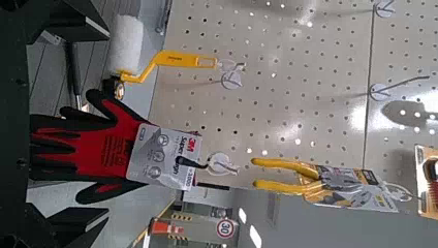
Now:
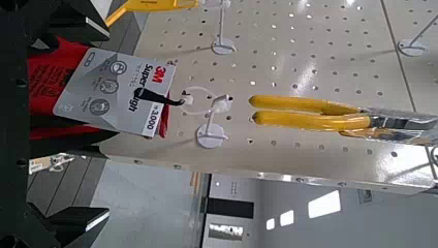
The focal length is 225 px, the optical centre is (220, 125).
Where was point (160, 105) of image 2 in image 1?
[193, 169]
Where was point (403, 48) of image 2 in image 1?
[373, 92]
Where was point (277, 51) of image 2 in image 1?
[275, 88]
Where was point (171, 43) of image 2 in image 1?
[188, 74]
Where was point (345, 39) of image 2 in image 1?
[331, 80]
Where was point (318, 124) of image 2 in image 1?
[291, 191]
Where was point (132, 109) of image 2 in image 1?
[175, 172]
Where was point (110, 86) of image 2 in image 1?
[159, 156]
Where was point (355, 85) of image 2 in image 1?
[329, 124]
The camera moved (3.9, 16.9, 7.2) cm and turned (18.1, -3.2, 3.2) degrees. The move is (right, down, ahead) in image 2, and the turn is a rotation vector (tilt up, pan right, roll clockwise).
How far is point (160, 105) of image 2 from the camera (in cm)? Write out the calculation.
Same point in image 1: (193, 169)
Lens distortion: small
With the camera's turn undone = (193, 169) rotated by (-18.1, 3.2, -3.2) degrees = (208, 251)
Disparity in y = 251 - 105 = 146 px
Pixels from centre = 251 - 125 = 126 px
Depth = (focal length * move down - pixels from centre * move ahead) / disparity = (225 * 16.9 - 126 * 7.2) / 146 = (3802.5 - 907.2) / 146 = 2895.3 / 146 = 19.8 cm
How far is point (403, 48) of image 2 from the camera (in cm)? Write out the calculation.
Same point in image 1: (373, 92)
Lens distortion: small
With the camera's turn undone = (373, 92) rotated by (-18.1, 3.2, -3.2) degrees = (392, 155)
Disparity in y = 155 - 48 = 107 px
Pixels from centre = 155 - 125 = 30 px
Depth = (focal length * move down - pixels from centre * move ahead) / disparity = (225 * 16.9 - 30 * 7.2) / 107 = (3802.5 - 216) / 107 = 3586.5 / 107 = 33.5 cm
